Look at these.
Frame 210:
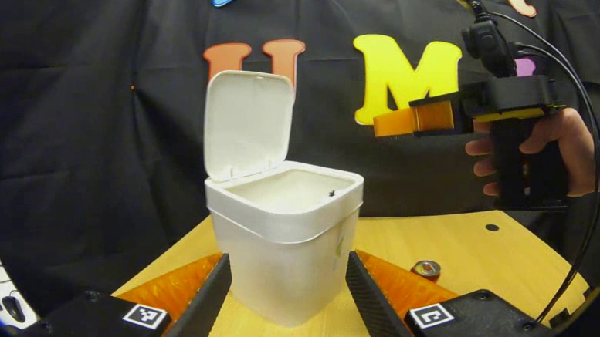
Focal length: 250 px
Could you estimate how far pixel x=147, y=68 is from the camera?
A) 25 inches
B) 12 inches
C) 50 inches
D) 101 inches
A)
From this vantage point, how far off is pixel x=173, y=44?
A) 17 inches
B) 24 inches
B)
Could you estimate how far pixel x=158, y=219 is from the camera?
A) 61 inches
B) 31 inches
B)
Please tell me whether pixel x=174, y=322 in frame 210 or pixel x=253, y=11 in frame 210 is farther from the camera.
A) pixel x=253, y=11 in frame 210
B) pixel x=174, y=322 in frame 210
A)
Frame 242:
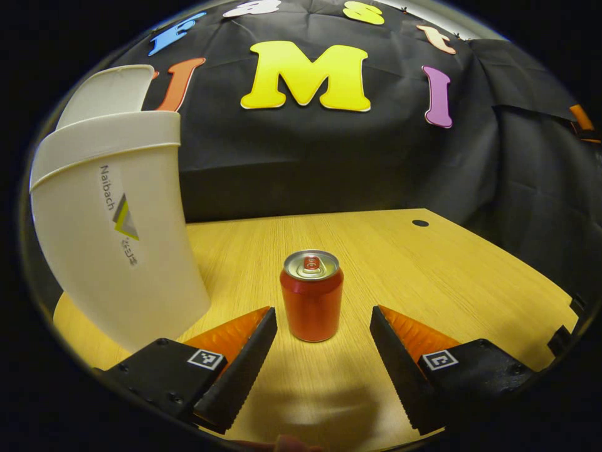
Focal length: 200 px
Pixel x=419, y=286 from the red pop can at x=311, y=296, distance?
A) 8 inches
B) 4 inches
A)
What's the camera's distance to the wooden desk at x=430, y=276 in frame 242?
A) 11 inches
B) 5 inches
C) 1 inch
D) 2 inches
A)
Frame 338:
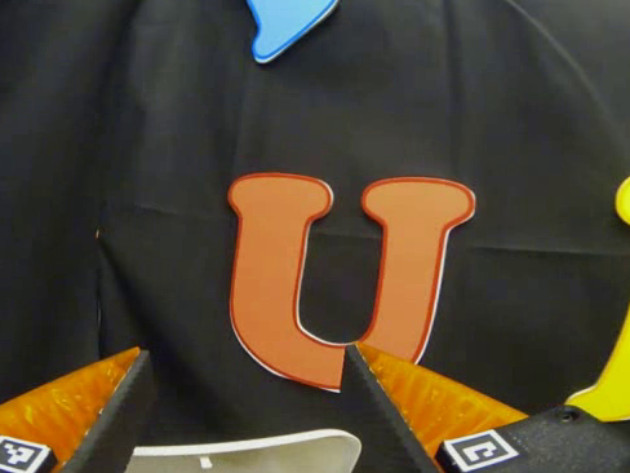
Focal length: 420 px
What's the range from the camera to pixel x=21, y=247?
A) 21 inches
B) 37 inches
A)
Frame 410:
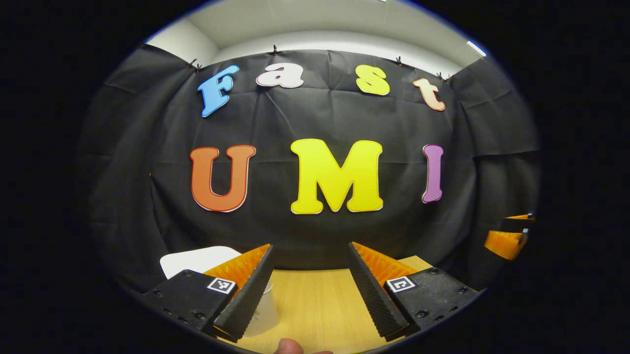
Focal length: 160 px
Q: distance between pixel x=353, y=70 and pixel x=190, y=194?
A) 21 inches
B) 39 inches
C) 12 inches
B)
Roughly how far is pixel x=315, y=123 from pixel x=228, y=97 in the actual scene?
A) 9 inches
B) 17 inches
B)
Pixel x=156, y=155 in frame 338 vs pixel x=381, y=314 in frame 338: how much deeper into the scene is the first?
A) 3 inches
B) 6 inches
B)
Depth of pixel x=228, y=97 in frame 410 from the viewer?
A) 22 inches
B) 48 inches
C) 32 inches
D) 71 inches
A)
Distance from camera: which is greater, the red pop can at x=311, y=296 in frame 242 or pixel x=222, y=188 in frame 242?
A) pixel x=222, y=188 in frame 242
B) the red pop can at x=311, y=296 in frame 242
A)
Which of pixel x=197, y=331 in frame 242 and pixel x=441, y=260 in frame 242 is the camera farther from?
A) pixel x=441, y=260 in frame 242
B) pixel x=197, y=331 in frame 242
A)
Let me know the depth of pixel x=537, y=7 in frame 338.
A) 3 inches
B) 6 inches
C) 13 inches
C)
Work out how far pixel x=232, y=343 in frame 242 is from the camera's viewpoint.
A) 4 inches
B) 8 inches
A)
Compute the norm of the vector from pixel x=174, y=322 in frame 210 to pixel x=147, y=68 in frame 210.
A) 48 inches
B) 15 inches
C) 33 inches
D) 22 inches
C)
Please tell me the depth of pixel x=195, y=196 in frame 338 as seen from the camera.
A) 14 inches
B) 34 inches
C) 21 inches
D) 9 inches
C)
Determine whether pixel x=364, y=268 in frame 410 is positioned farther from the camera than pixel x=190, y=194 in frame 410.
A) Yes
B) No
B)
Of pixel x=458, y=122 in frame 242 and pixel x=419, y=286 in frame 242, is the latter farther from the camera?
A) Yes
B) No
B)
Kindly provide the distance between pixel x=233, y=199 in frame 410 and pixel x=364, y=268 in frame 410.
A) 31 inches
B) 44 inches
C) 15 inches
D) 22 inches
D)
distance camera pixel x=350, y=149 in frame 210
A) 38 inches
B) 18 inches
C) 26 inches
C)
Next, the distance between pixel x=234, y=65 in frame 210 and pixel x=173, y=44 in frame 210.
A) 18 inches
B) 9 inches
B)
